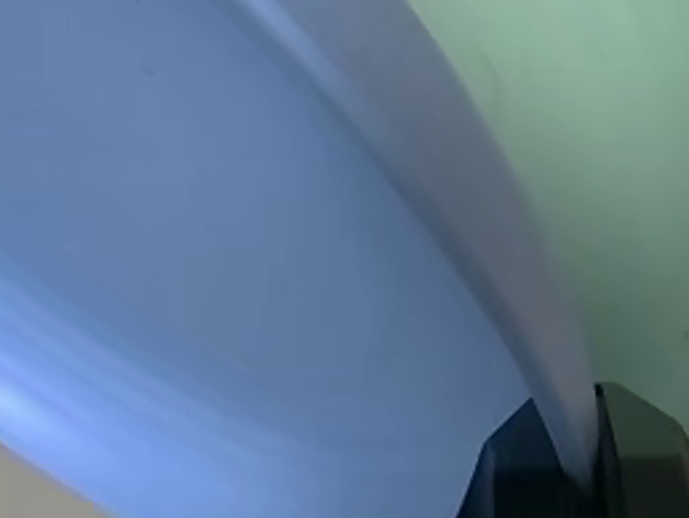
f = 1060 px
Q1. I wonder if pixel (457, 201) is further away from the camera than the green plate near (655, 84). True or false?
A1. False

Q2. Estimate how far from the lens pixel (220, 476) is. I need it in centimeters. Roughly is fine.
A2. 19

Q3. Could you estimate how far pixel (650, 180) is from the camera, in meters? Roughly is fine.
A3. 0.19

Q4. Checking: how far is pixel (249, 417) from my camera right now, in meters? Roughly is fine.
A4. 0.18

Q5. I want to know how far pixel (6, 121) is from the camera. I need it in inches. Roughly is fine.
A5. 6

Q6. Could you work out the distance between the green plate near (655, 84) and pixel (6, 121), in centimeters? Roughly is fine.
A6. 11

